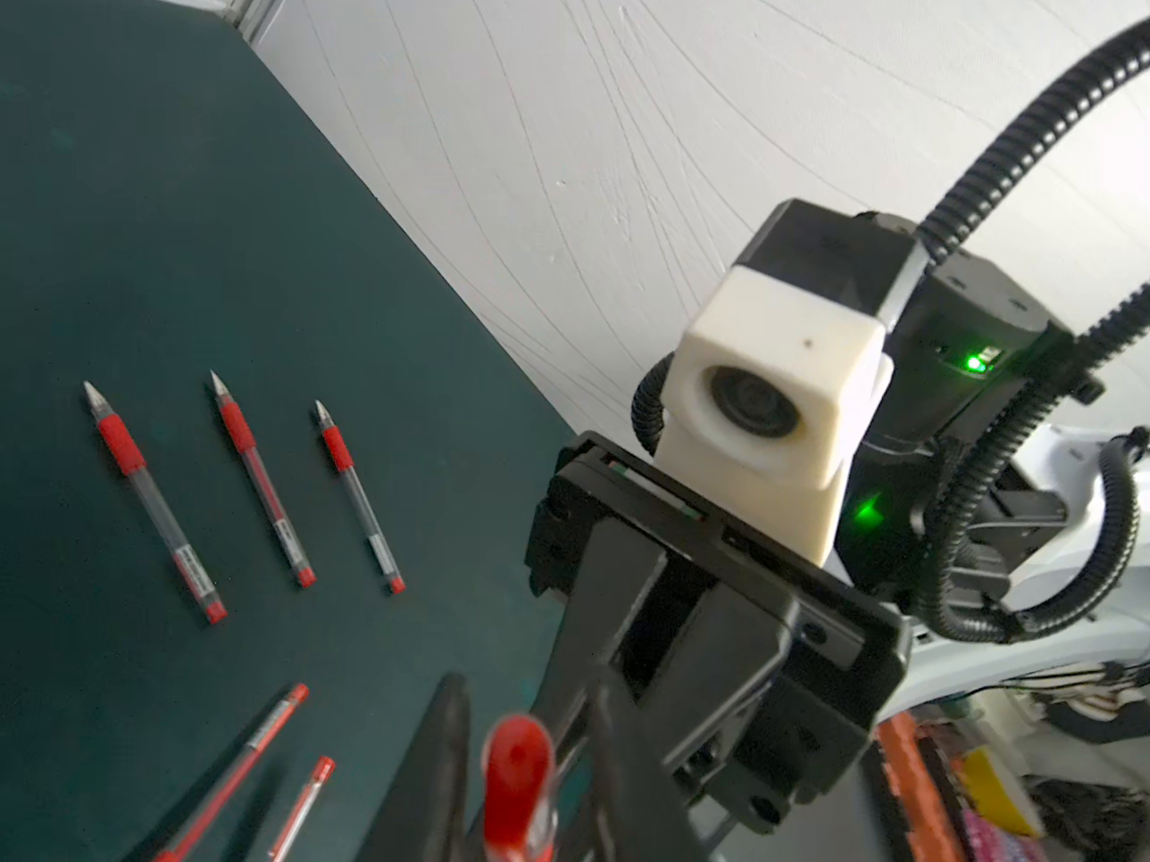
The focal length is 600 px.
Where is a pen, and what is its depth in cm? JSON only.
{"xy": [111, 425], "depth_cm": 30.7}
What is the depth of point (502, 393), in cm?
61.9
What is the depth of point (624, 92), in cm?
62.4
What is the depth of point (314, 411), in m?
0.425
